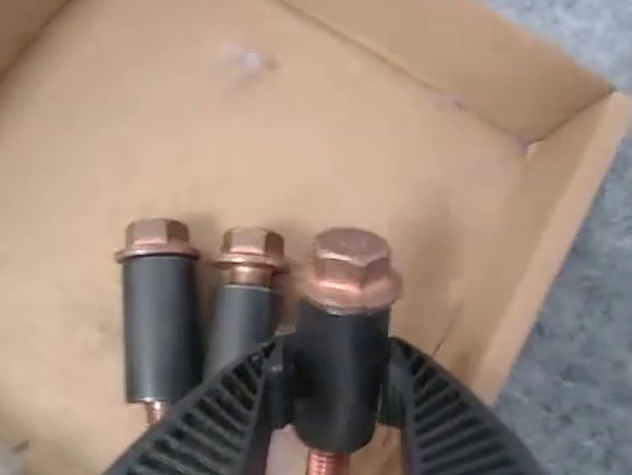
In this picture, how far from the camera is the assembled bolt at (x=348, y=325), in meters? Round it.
0.11 meters from the camera.
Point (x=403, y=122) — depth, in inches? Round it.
I'd say 8 inches.
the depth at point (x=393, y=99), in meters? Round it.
I'd say 0.20 meters.
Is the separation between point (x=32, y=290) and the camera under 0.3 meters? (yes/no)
Yes.
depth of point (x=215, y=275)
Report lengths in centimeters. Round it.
About 18 centimeters.
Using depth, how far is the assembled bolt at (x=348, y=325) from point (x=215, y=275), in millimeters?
Around 77 millimeters, point to point.
